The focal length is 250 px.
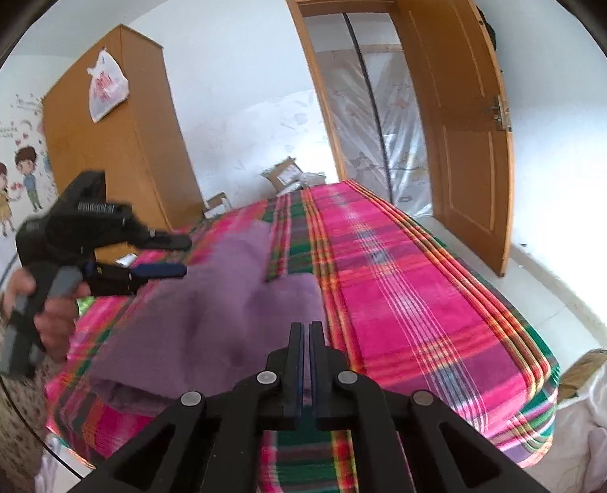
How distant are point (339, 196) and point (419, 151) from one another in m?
1.658

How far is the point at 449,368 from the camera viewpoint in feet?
0.453

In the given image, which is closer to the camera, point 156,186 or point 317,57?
point 156,186

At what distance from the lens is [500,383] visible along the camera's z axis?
0.354 feet

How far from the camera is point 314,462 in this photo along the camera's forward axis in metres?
0.106

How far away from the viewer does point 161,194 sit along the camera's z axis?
1.110m

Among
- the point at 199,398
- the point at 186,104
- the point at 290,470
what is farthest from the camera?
the point at 186,104

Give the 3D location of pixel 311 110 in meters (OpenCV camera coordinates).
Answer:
(0.051, -0.907, 1.441)

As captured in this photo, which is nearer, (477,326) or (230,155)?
(477,326)

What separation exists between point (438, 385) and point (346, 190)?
60.1cm

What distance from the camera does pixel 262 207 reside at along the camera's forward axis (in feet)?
2.407

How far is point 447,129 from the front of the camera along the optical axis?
1.314 m

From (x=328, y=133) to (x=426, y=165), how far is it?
3.251 feet

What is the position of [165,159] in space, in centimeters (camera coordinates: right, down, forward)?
(-79.9, -52.3, 119.8)

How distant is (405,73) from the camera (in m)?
1.533

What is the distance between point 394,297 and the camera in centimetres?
23.0

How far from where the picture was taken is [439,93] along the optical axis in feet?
3.977

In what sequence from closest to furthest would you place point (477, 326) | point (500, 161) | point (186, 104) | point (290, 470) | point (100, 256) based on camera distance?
point (290, 470), point (477, 326), point (500, 161), point (100, 256), point (186, 104)

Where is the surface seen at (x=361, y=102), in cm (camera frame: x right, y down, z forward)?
(45.3, -115.4, 165.8)

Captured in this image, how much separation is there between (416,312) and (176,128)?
175.5cm

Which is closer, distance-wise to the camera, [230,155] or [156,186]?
[156,186]

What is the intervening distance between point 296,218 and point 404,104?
1799mm

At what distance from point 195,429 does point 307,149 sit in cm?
165.6
